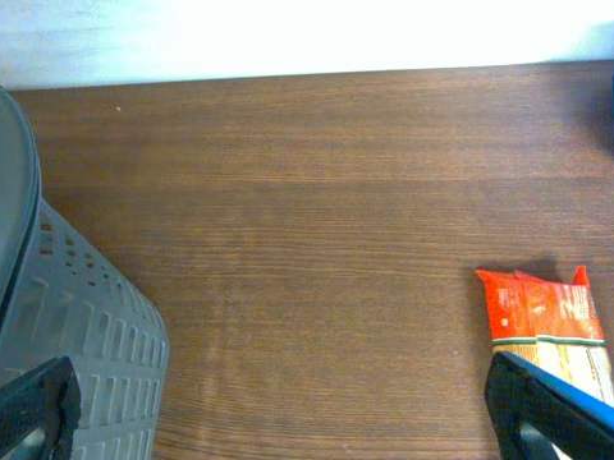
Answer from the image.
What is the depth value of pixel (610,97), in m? 0.466 meters
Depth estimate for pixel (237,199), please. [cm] 45.2 centimeters
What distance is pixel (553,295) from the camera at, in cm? 36.5 centimeters
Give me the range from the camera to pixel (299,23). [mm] 446 millimeters
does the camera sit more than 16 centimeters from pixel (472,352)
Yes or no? yes
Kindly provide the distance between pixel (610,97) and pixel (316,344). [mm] 416 millimeters
